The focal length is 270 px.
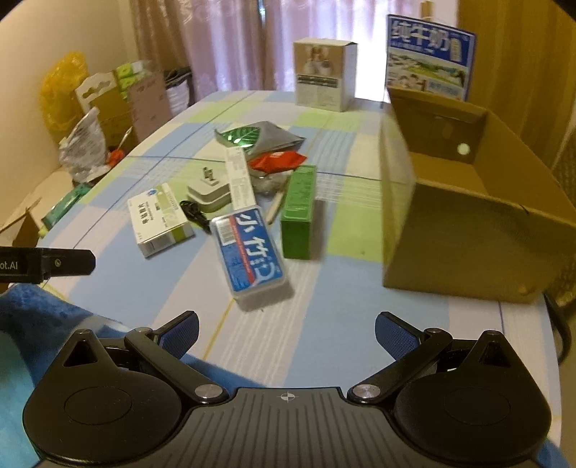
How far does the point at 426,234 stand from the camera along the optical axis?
0.677 feet

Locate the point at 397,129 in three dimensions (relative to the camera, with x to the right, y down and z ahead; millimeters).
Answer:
(115, -126, 247)

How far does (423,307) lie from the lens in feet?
0.82

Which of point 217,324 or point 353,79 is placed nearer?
point 217,324

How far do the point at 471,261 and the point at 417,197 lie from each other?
9.4 cm

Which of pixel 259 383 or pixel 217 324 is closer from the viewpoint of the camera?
pixel 259 383

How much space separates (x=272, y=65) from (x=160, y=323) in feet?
5.19

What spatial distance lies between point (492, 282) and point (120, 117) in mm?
1451

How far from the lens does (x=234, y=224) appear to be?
0.851 feet

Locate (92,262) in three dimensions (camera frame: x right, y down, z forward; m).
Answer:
(-0.143, 0.010, 0.160)

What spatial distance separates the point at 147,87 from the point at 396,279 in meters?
1.45

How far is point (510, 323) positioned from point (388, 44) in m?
0.66

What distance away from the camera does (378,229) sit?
0.33m

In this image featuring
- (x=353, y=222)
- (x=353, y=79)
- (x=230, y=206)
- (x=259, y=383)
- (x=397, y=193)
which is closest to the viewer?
(x=259, y=383)

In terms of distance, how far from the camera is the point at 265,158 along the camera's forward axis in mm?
352

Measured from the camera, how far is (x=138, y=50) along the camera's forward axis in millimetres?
1346

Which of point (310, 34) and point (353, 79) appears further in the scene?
point (310, 34)

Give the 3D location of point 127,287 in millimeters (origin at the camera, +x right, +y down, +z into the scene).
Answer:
(-191, 45, 279)

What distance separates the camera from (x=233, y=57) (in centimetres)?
132.8

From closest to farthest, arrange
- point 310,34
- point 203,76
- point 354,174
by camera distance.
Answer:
point 354,174 → point 310,34 → point 203,76

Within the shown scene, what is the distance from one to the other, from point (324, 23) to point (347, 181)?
1360 mm

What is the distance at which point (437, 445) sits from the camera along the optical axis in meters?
0.04

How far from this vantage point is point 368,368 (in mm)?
213
